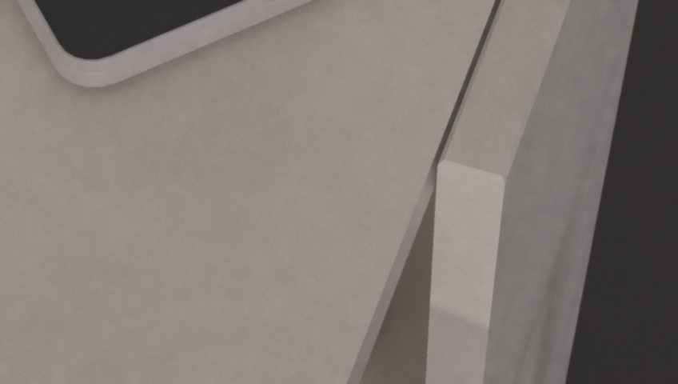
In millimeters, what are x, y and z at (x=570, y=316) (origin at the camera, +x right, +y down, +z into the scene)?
(90, 48, 711)

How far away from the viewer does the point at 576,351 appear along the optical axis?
83.1cm

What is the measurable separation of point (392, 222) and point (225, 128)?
1.59 inches

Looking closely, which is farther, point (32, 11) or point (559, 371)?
point (559, 371)

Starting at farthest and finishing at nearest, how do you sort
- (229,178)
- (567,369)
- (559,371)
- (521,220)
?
(567,369) > (559,371) > (521,220) > (229,178)

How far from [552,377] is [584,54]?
0.887 feet

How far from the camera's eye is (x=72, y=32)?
37.3 cm

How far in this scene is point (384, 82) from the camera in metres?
0.375

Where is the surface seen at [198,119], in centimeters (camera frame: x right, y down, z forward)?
(-2.9, -1.5, 37.1)

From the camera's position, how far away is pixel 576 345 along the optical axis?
83.3 centimetres

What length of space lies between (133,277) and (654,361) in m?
0.515

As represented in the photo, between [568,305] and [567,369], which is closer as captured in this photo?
[568,305]

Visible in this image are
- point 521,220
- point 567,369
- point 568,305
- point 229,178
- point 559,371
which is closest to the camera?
point 229,178

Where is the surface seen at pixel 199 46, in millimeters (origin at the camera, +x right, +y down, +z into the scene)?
(-29, -30, 378)

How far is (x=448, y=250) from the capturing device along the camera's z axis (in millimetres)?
390

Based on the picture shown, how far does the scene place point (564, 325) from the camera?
68.6 cm

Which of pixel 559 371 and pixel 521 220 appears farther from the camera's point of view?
pixel 559 371

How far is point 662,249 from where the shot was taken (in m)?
0.861

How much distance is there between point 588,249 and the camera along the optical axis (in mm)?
702

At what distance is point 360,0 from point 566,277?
0.841 ft

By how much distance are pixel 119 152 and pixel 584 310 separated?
50.6cm

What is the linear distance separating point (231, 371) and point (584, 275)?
1.325ft

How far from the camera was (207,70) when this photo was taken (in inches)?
14.86
